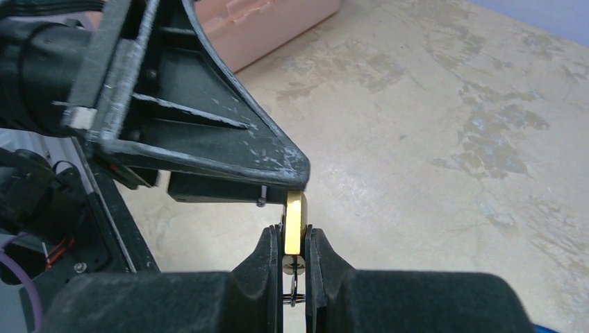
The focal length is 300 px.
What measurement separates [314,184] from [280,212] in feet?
0.20

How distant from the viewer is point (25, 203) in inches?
13.24

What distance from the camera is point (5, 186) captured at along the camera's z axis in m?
0.32

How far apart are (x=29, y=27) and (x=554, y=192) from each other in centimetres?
49.9

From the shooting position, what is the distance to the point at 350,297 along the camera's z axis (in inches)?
1.28

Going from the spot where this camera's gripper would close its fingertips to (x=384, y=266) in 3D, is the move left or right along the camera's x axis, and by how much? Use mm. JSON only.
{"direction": "right", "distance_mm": 100}

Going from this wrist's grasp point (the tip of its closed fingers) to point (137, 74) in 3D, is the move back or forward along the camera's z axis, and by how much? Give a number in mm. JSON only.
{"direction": "back", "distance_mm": 29}

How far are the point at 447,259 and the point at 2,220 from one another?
0.50 meters

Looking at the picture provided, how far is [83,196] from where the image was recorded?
0.45m

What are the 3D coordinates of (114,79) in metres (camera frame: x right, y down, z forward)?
(-0.073, -0.036, 0.117)

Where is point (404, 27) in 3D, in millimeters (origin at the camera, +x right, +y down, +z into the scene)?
(195, -267, 558)

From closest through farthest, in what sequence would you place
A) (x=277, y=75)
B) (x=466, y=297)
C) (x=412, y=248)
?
(x=466, y=297), (x=412, y=248), (x=277, y=75)

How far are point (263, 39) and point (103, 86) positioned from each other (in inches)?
18.04

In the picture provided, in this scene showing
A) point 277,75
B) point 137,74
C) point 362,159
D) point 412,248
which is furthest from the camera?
point 277,75

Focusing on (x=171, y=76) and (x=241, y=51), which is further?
(x=241, y=51)

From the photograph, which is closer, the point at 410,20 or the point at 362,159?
the point at 362,159

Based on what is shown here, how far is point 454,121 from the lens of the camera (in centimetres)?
43.6

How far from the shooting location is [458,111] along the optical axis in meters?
0.44

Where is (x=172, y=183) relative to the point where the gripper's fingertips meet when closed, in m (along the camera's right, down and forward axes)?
(-0.071, -0.019, 0.023)

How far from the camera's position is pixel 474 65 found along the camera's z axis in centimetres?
48.6

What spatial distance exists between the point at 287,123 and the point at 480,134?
0.28m

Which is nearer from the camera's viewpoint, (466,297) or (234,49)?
(466,297)

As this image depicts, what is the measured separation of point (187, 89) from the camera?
0.446ft

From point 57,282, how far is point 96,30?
39.9cm

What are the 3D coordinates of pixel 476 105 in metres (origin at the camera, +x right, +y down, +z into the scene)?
(0.263, -0.098, 0.445)

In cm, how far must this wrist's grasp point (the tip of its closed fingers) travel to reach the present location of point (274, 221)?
25.5

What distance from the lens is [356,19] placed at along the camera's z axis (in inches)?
23.27
